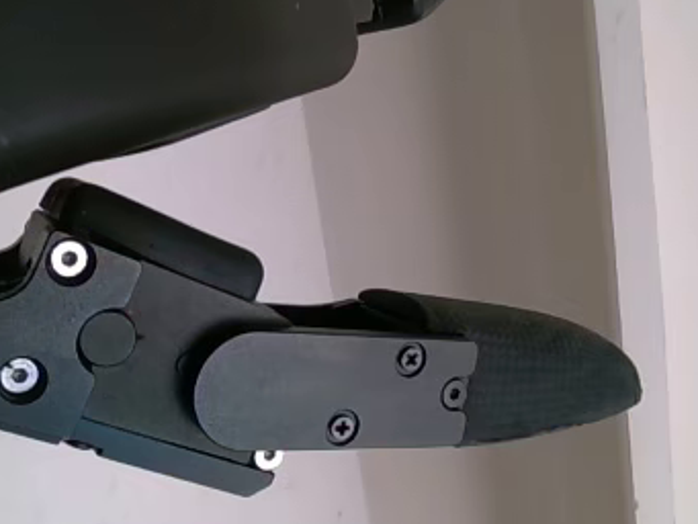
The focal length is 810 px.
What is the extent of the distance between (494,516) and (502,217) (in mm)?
233

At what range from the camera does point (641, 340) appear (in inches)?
20.23

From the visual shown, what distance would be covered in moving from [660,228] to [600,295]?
55 mm

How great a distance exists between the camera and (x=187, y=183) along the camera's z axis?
38.0 cm

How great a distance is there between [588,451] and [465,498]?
0.100 meters

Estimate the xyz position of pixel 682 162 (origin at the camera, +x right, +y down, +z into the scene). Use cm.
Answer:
(19.8, -5.9, 49.2)

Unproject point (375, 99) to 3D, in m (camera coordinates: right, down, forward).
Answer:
(0.017, -0.107, 0.528)

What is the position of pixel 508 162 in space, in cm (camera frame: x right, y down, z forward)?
(10.0, -6.3, 51.7)

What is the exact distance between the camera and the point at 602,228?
0.511m

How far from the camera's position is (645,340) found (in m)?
0.513

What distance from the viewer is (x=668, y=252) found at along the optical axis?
1.672 feet

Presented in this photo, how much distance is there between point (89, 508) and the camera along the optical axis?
29.5 centimetres

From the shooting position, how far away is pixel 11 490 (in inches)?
10.04

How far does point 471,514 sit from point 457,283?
18.7 cm

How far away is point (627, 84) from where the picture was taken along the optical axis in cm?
47.1

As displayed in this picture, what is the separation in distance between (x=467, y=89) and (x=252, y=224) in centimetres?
16.6

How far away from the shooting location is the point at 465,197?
532 mm

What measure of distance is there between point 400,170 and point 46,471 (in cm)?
32.9
